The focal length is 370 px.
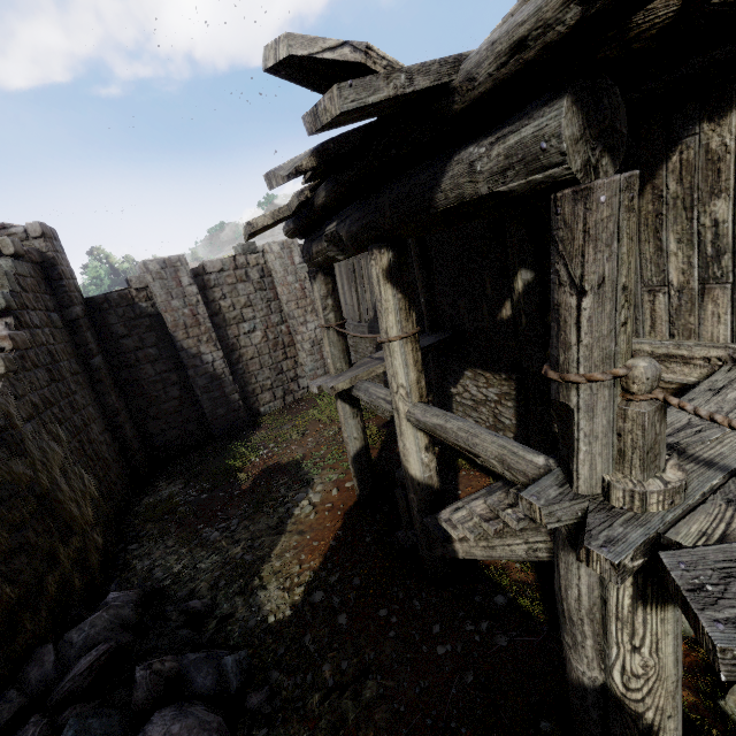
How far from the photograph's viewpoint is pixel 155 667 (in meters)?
4.14

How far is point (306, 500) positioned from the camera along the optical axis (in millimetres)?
7641

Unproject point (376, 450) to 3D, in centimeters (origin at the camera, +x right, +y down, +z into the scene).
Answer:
(21, 203, 907)

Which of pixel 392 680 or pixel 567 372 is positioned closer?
pixel 567 372

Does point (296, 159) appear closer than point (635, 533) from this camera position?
No

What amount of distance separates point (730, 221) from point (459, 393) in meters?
4.57

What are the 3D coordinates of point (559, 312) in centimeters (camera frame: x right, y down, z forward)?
(112, -33, 215)

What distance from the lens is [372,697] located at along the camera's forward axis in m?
3.83

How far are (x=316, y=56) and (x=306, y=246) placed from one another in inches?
143

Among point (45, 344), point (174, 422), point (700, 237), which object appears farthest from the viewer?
point (174, 422)

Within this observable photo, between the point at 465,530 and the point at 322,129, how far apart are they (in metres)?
3.52

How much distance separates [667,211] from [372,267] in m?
2.82

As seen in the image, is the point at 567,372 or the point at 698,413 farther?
the point at 567,372

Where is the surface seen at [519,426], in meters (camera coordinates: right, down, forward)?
(2.41, 0.93, 5.86)

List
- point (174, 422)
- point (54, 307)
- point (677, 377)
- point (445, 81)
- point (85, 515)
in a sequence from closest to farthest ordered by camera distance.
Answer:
point (445, 81) → point (677, 377) → point (85, 515) → point (54, 307) → point (174, 422)

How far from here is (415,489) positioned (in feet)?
15.1

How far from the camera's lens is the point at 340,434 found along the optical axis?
1065 centimetres

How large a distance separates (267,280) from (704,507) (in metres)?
14.2

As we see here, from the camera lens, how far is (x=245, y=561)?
6.45 meters

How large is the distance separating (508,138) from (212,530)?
8267 millimetres

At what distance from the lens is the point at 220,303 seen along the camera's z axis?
13312 mm

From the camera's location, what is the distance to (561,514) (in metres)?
2.23

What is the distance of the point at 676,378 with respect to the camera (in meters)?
3.64
